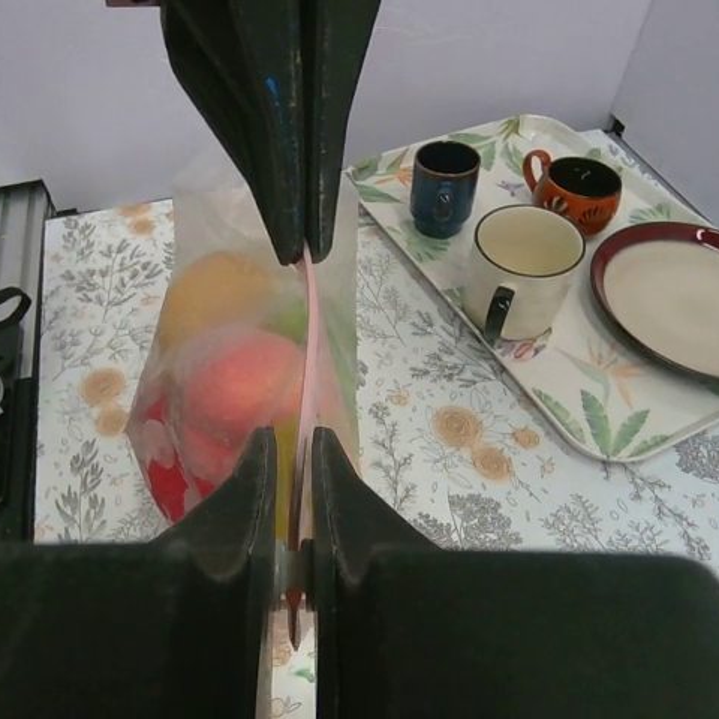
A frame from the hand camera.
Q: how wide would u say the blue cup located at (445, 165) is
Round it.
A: 6cm
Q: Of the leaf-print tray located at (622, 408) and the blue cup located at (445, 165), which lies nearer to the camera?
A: the leaf-print tray
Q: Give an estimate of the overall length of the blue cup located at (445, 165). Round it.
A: 10cm
